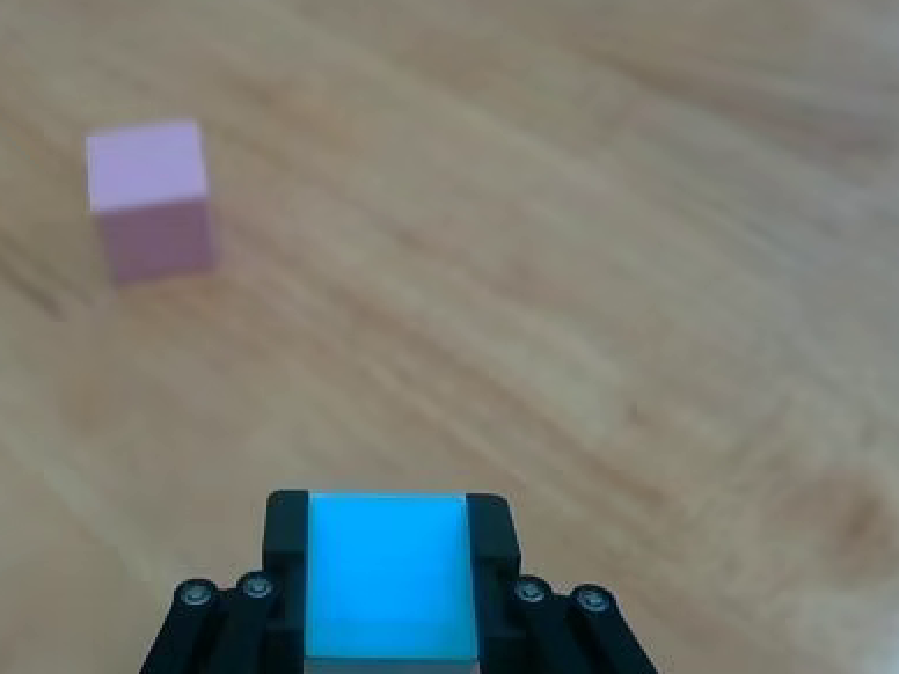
Prompt: How wide should I open the fingers to get around the pink cube? Report lengths in cm. Leave out the unit.
Response: 3.0

Prompt: What's the z-distance of the pink cube from the camera? Report lengths in cm. Leave out the unit.
Response: 24.0

